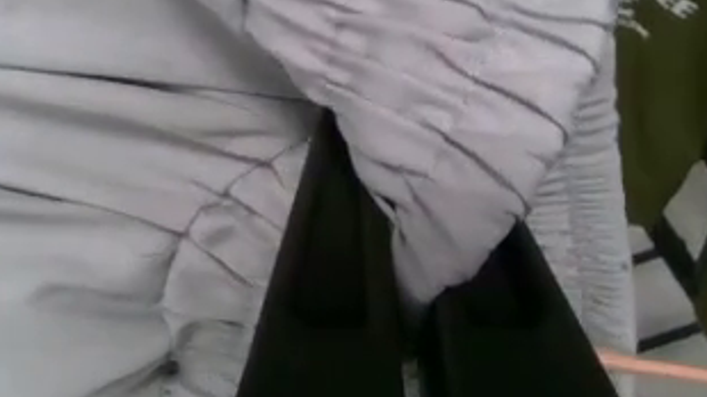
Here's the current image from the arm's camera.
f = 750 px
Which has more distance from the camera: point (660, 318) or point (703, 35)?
point (660, 318)
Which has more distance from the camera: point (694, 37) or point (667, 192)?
point (667, 192)
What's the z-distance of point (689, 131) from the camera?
0.736 meters
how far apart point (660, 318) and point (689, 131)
0.642 meters
